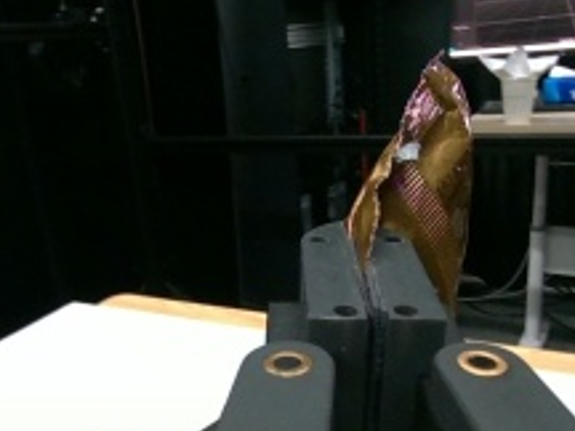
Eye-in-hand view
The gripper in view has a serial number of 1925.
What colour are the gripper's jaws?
Dark grey or black
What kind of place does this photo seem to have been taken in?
An indoor workspace or lab
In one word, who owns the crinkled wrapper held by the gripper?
Unknown
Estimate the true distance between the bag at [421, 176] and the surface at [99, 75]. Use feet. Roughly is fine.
The distance is about 5 ft.
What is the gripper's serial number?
1925
